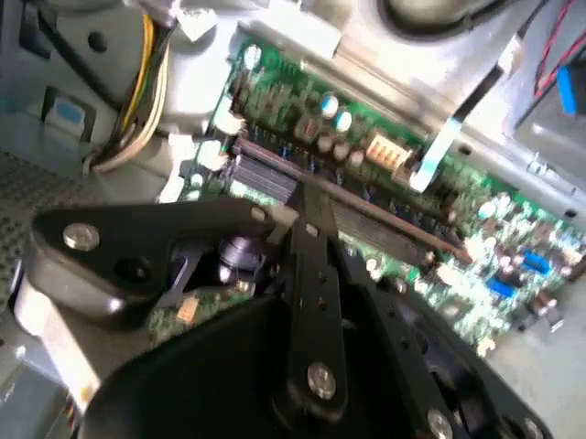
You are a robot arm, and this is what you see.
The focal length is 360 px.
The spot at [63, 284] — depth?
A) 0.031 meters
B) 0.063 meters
B) 0.063 meters
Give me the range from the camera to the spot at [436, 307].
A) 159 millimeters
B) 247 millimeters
B) 247 millimeters
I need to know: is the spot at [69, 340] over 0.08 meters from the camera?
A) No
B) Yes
A) No
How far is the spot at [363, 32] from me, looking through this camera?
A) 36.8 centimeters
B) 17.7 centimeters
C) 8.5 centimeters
B) 17.7 centimeters
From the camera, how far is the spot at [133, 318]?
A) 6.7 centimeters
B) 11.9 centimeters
A) 6.7 centimeters
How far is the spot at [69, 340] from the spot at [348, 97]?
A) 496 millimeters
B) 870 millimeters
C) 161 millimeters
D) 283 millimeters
C) 161 millimeters
